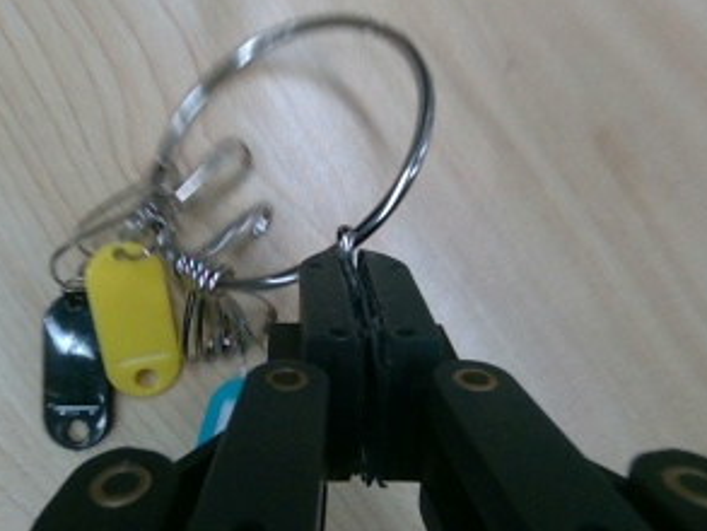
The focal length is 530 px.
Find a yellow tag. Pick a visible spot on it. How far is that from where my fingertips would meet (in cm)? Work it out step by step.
Where the fingertips would meet: pixel (344, 290), depth ~ 11.2 cm
Yellow tag: pixel (129, 290), depth ~ 14.6 cm
Ahead = object depth - fingertip depth = 14.6 - 11.2 = 3.4 cm
Right of the fingertips ~ -5.7 cm
Down from the fingertips ~ 0.2 cm
Distance = sqrt(ahead**2 + right**2 + down**2) = sqrt(3.4**2 + (-5.7)**2 + 0.2**2) = 6.6 cm
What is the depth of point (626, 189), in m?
0.163
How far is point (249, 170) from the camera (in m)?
0.164
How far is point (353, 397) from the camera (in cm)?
8.1
